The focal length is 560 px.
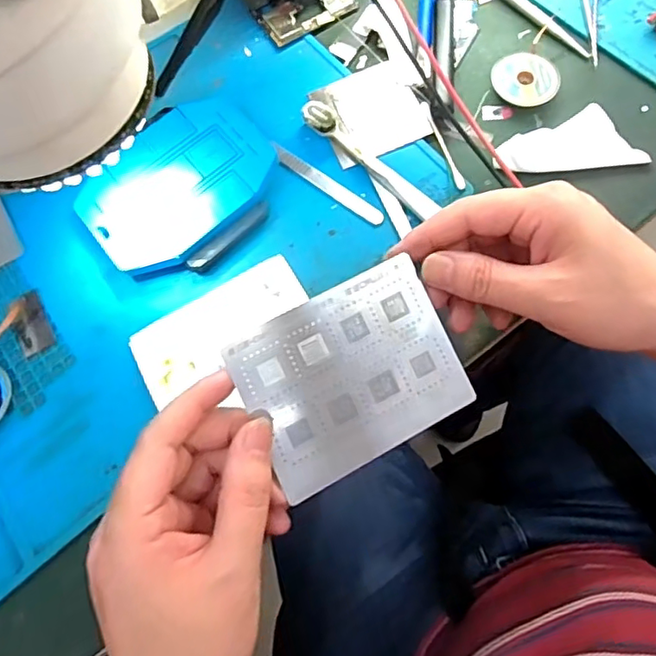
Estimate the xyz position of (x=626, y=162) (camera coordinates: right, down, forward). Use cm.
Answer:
(19.6, -10.8, 33.9)

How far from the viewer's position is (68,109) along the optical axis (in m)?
0.18

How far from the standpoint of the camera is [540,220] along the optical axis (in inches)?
9.59

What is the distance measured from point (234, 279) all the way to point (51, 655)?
203mm

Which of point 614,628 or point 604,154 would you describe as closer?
point 604,154

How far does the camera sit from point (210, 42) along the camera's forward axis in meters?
0.39

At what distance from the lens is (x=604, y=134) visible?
343 millimetres

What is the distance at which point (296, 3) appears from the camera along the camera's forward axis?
388 mm

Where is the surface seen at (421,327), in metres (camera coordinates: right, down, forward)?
(0.047, -0.003, 0.282)

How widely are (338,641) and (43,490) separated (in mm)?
298

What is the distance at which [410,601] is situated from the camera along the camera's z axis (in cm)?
50.1

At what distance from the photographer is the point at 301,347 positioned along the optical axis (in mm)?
278

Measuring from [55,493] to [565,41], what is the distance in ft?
1.39

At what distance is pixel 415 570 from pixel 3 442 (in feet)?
1.07

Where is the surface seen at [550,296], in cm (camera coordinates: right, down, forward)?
(9.8, -1.5, 24.2)

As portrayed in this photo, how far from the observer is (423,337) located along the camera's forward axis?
0.927ft

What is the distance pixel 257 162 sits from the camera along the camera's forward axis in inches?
13.57

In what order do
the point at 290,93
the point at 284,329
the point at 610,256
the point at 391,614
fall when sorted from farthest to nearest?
the point at 391,614, the point at 290,93, the point at 284,329, the point at 610,256

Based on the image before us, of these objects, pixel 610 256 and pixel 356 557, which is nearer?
pixel 610 256

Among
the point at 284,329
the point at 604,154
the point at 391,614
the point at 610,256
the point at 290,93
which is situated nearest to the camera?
the point at 610,256

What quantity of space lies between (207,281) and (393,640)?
32.4 centimetres

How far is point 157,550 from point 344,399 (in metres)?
0.10
